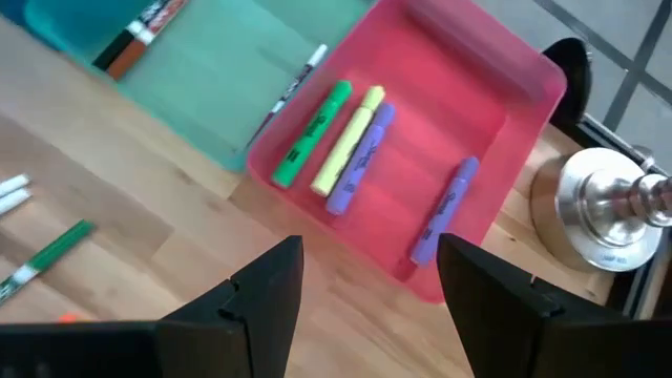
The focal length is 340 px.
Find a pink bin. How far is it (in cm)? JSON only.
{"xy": [475, 88], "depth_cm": 37.1}
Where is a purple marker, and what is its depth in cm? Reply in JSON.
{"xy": [425, 247], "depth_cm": 30.6}
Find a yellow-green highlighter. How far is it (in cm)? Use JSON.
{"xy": [326, 180], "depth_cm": 30.1}
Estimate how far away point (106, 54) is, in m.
0.292
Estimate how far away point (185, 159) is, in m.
0.300
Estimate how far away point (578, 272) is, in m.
0.353
